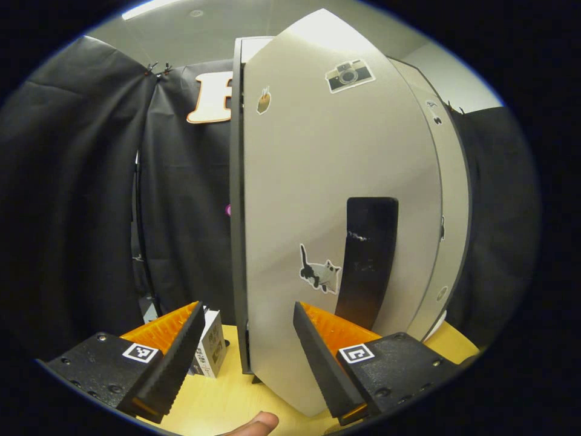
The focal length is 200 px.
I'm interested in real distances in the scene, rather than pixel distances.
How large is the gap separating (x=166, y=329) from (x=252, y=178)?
0.23 metres

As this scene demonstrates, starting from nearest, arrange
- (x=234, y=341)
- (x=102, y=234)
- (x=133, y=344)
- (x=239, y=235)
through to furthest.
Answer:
1. (x=133, y=344)
2. (x=239, y=235)
3. (x=102, y=234)
4. (x=234, y=341)

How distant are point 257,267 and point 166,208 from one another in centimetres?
51.4

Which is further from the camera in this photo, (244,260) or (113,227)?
(113,227)

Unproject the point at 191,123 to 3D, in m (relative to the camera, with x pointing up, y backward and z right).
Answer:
(0.391, -0.551, -0.334)

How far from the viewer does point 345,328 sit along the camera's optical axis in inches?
3.88

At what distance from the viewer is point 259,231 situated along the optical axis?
252mm

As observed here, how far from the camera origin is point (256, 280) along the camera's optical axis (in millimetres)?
264

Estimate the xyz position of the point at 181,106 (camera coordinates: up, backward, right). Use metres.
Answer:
(0.495, -0.539, -0.385)

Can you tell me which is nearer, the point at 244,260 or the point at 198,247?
the point at 244,260

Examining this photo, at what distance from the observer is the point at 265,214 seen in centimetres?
23.8

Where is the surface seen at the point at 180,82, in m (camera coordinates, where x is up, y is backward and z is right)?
(0.654, -0.516, -0.408)

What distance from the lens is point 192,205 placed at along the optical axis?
60.4 cm

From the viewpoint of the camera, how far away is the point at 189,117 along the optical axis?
53.3cm

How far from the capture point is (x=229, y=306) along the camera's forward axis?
667 millimetres

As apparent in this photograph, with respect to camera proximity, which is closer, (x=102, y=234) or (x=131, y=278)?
(x=102, y=234)

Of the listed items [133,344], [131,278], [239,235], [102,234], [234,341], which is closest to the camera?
[133,344]

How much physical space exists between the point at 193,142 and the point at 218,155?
0.380 ft

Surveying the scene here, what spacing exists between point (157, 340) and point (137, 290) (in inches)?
27.80

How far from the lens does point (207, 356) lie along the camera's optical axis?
0.33 meters

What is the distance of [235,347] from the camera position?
1.787ft

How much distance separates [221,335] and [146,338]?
1.827ft

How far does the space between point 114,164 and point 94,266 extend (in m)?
0.40
